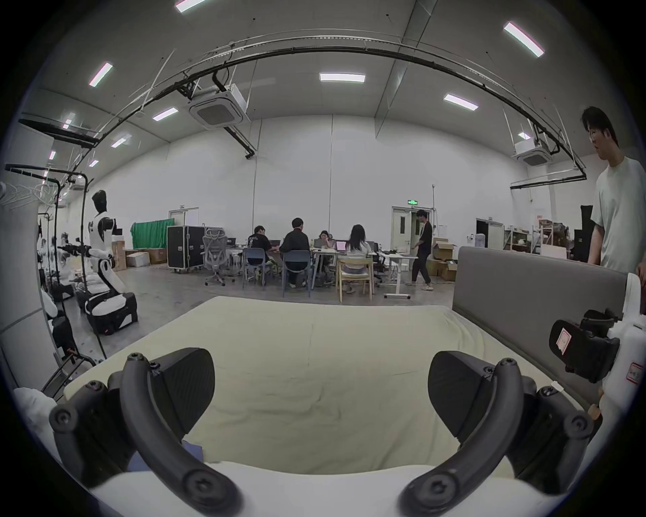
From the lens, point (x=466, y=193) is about 5765 mm away.
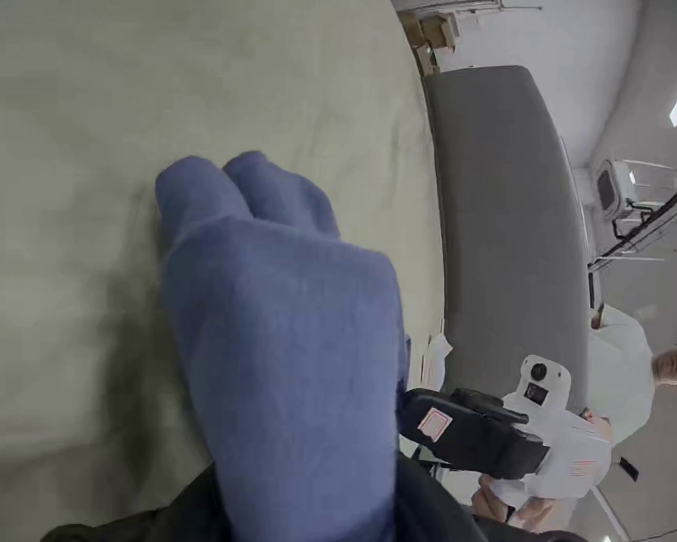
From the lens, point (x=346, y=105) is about 261 mm away.
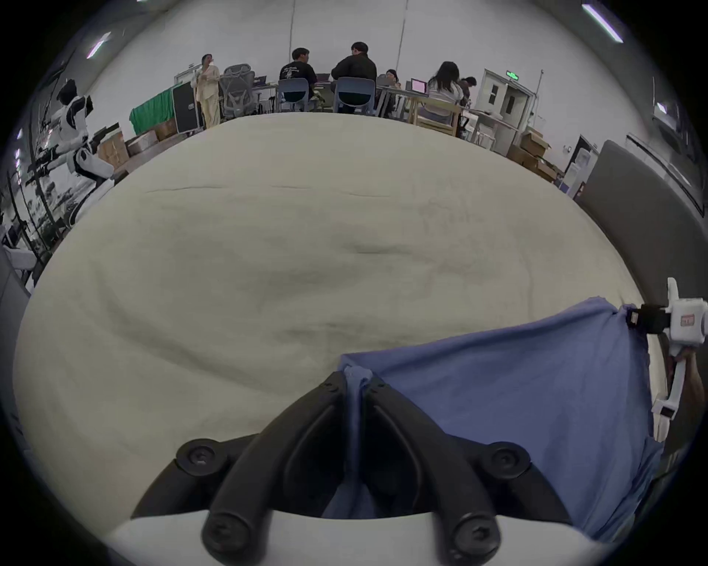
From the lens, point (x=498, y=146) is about 4129 mm away.
